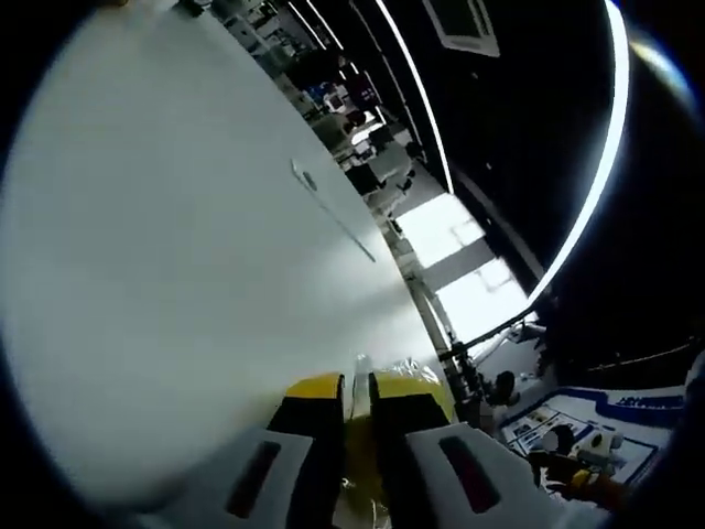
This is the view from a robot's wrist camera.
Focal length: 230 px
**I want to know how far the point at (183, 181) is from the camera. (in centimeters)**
Approximately 9.7 centimeters.

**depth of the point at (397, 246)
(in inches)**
Approximately 195.2 inches.

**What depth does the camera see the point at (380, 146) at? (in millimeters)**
Approximately 3266 millimeters.

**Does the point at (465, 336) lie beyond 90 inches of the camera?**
Yep.

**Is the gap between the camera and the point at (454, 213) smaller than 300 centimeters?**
Nope.

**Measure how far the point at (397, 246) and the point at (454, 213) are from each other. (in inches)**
Approximately 75.1 inches.

